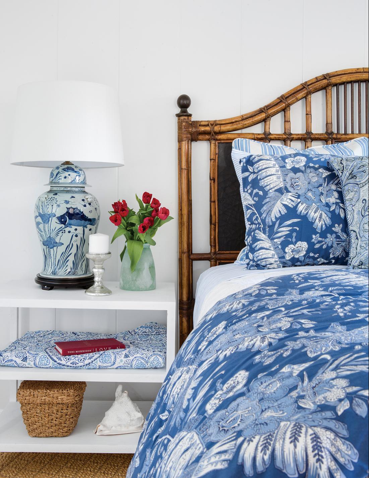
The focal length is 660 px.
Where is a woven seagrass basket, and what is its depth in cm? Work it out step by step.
Pixel: (50, 406)
Endpoints: (20, 409), (81, 403)
Size in pixels = sqrt((81 - 20)**2 + (409 - 403)**2) = 61 px
Physical size ~ 20.1 cm
Depth = focal length * physical size / size in pixels = 660 * 20.1 / 61 = 217.5 cm
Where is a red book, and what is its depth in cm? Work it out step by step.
Pixel: (87, 346)
Endpoints: (55, 348), (123, 343)
Size in pixels = sqrt((123 - 55)**2 + (348 - 343)**2) = 68 px
Physical size ~ 22.9 cm
Depth = focal length * physical size / size in pixels = 660 * 22.9 / 68 = 222.3 cm
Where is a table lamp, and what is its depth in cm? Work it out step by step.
Pixel: (66, 149)
Endpoints: (64, 286), (67, 80)
Size in pixels = sqrt((67 - 64)**2 + (286 - 80)**2) = 206 px
Physical size ~ 71.0 cm
Depth = focal length * physical size / size in pixels = 660 * 71.0 / 206 = 227.5 cm
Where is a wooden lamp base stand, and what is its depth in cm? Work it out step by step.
Pixel: (64, 282)
Endpoints: (35, 282), (93, 282)
Size in pixels = 93 - 35 = 58 px
Physical size ~ 20.4 cm
Depth = focal length * physical size / size in pixels = 660 * 20.4 / 58 = 232.1 cm
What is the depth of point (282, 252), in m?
2.11
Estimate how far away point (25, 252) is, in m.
2.60
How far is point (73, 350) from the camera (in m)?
2.20
